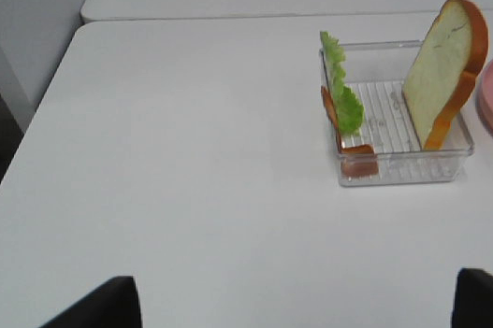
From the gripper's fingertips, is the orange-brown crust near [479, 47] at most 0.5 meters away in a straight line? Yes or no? yes
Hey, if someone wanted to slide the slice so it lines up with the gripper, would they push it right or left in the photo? left
